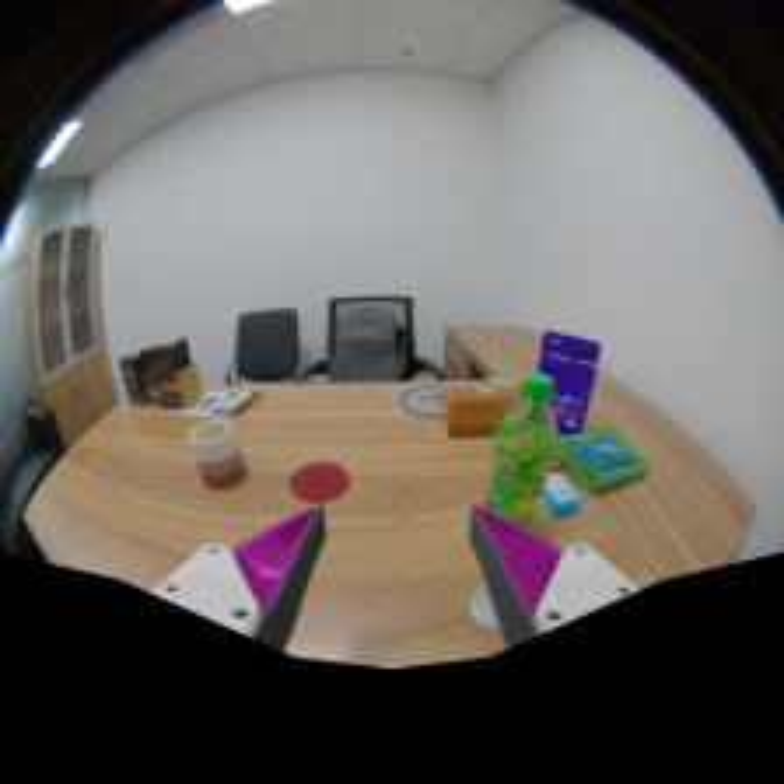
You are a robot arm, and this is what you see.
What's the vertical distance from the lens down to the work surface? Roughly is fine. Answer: The camera is at 11 in.
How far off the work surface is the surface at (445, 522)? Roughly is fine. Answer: It's 0 in up.
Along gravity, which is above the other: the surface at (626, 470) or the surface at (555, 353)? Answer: The surface at (555, 353) is higher.
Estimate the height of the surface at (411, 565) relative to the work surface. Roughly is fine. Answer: Its height is 0 in.
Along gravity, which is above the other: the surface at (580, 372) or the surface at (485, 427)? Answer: The surface at (580, 372) is higher.
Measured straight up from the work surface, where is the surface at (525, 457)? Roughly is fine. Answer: Its height is 5 in.
